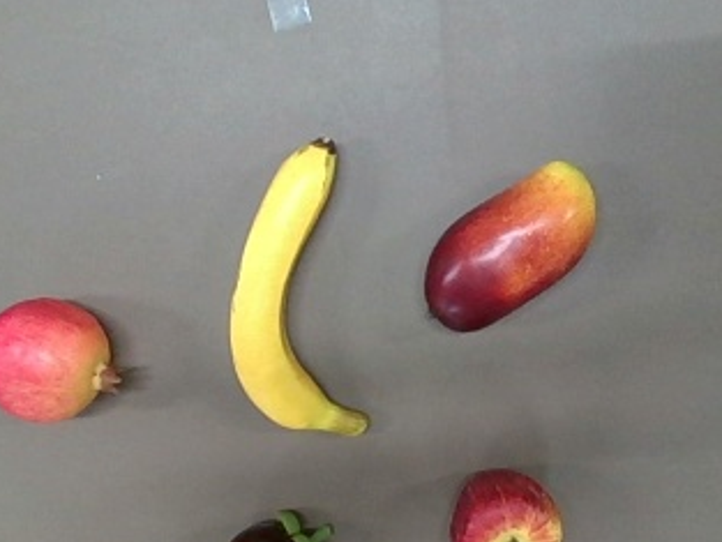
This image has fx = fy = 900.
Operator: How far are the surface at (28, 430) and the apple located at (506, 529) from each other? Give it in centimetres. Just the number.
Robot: 32.5
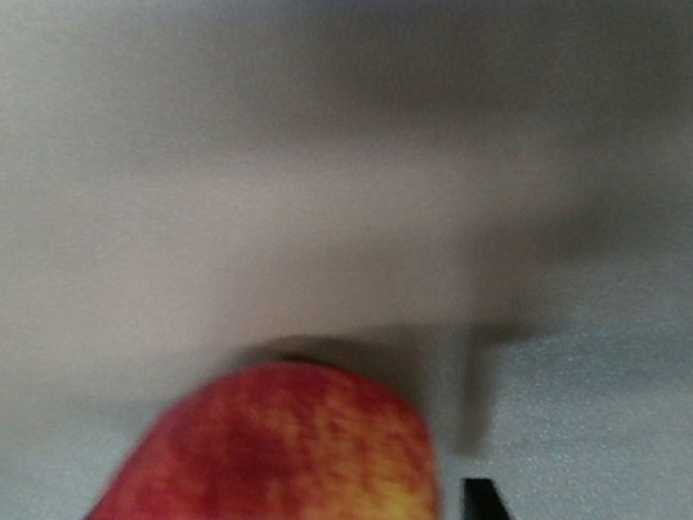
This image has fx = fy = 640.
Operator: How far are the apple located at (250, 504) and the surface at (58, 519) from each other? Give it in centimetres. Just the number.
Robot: 12.1
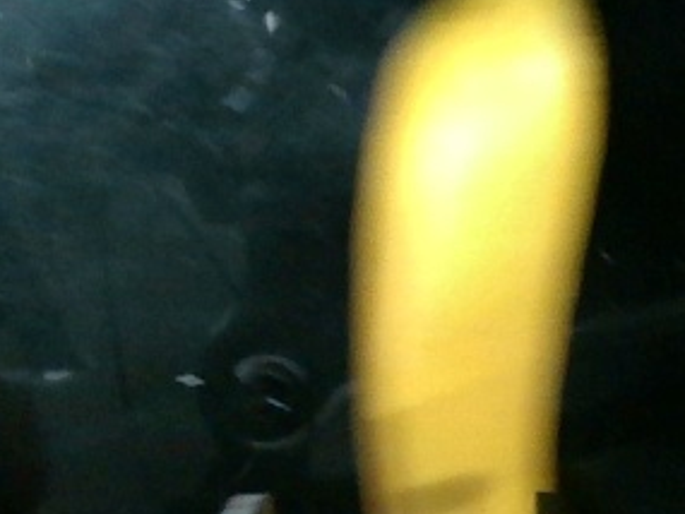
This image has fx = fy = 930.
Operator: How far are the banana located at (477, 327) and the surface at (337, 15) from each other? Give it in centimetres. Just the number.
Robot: 6.6
